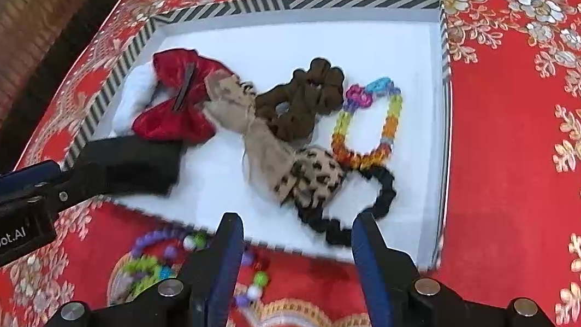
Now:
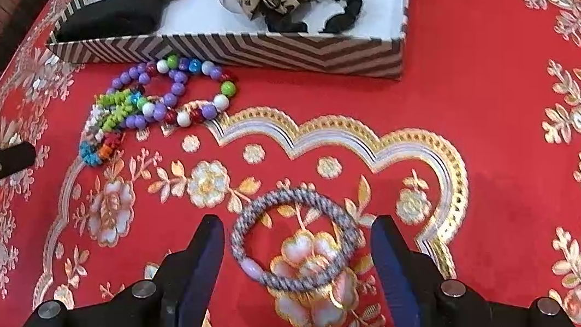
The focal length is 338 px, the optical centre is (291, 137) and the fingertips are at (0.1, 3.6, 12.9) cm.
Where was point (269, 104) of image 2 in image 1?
[302, 297]
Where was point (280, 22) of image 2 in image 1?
[312, 218]
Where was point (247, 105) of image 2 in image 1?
[281, 296]
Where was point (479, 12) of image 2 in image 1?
[511, 187]
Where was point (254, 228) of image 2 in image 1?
out of view
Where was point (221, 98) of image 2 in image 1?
[255, 289]
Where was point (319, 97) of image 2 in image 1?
[351, 294]
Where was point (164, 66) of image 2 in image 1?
[191, 244]
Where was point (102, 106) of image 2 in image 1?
[128, 272]
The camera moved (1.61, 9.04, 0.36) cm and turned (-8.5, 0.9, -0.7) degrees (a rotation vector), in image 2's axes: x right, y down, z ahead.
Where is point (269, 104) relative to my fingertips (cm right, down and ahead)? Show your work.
Same point in image 1: (302, 297)
Lens distortion: too large to triangulate
Depth by eye ~ 20.4 cm
Right of the camera = (x - centre x) * depth / focal length = (269 - 291) * 20.4 / 338 = -1.3 cm
Down from the camera = (y - centre y) * depth / focal length = (104 - 137) * 20.4 / 338 = -2.0 cm
From the fingertips = (right, down, depth) - fingertips = (-1.3, -2.0, 20.4) - (0.1, 3.6, 12.9) = (-1.4, -5.6, 7.5) cm
Would the fingertips close on that exact spot? no
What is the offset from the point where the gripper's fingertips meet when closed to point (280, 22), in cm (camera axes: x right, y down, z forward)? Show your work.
Same point in image 1: (312, 218)
Lens distortion: small
Corrected for the turn = (312, 218) rotated by (8.5, -0.9, 0.7) degrees = (306, 167)
Disparity in y = 167 - 22 = 145 px
Pixels from centre = 167 - 137 = 30 px
Depth = (focal length * move down - pixels from centre * move ahead) / disparity = (338 * 9.04 - 30 * 0.36) / 145 = (3055.52 - 10.8) / 145 = 3044.72 / 145 = 21.0 cm
Right of the camera ~ -0.7 cm
Down from the camera ~ -7.4 cm
From the fingertips = (right, down, depth) - fingertips = (-0.7, -7.4, 21.0) - (0.1, 3.6, 12.9) = (-0.8, -11.0, 8.1) cm
Would the fingertips close on that exact spot? no
